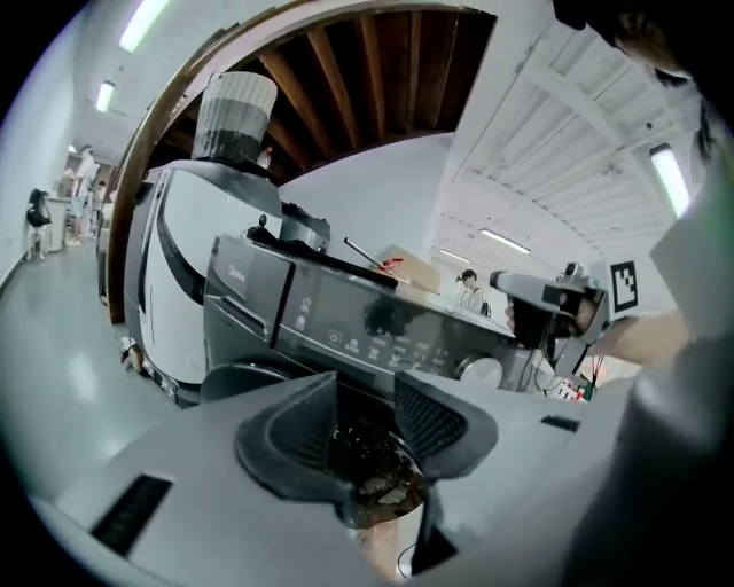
[INFO] nearer the camera, the point at column 330, row 225 or the point at column 290, row 225: The point at column 290, row 225.
[INFO] nearest pick (the point at column 500, row 200, the control panel at column 368, row 326): The control panel at column 368, row 326.
[INFO] point-to-point distance the control panel at column 368, row 326–the silver dial at column 481, row 370: 0.16 metres.
[INFO] the silver dial at column 481, row 370 z distance from camera: 0.18 metres.
